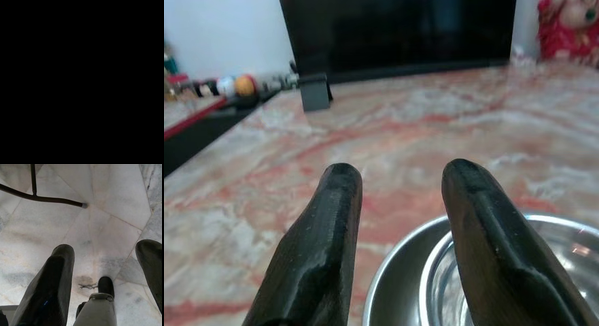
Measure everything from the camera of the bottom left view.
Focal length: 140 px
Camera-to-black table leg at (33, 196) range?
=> 57.9 cm.
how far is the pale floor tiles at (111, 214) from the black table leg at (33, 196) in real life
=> 35.3 cm.
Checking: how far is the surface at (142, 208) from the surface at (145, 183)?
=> 13.0 cm.
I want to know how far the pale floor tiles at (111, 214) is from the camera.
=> 65.5 cm.
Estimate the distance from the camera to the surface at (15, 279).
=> 71.6 cm.
